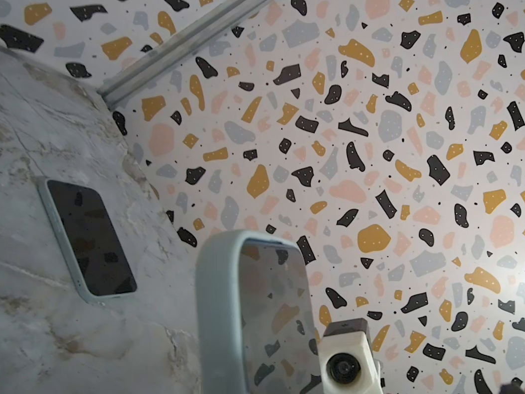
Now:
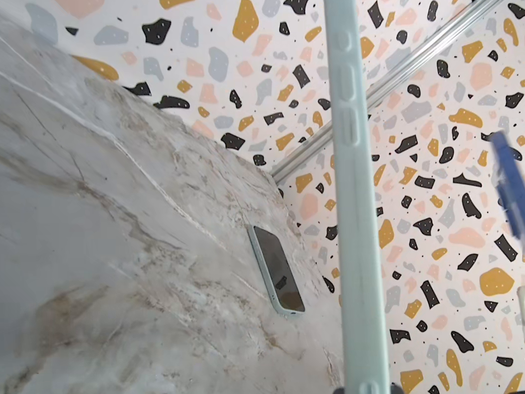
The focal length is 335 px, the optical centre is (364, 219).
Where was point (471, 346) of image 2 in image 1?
[344, 302]
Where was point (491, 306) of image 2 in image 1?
[367, 263]
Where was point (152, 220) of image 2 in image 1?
out of view
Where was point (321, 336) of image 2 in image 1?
[165, 314]
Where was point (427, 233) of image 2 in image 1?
[307, 184]
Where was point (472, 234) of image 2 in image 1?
[354, 187]
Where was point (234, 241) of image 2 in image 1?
[5, 208]
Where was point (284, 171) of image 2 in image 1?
[124, 89]
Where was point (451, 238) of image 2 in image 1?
[332, 190]
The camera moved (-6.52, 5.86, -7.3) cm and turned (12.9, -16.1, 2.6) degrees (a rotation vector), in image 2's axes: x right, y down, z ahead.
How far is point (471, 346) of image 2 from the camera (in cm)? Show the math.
Same point in image 1: (344, 302)
Lens distortion: small, but non-square pixels can throw off triangulation
Depth ~ 68.2 cm
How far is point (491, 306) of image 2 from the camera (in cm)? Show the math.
Same point in image 1: (367, 263)
Lens distortion: small, but non-square pixels can throw off triangulation
Depth ~ 68.8 cm
